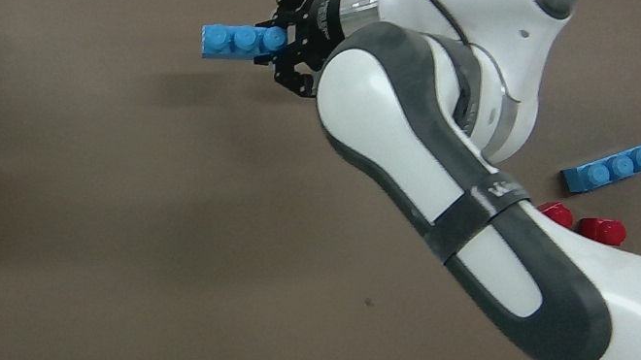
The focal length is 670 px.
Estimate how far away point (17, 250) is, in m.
0.844
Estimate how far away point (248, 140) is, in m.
0.854
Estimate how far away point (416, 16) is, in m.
0.519
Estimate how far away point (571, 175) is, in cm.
83.2
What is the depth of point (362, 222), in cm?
84.4
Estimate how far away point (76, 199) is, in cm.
84.9
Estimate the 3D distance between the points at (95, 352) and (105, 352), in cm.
1.2
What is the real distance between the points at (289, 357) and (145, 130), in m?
0.340
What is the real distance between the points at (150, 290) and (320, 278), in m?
0.216
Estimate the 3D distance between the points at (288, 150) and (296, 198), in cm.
6.2
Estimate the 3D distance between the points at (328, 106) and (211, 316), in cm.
45.9
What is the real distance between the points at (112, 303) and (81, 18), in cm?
37.2
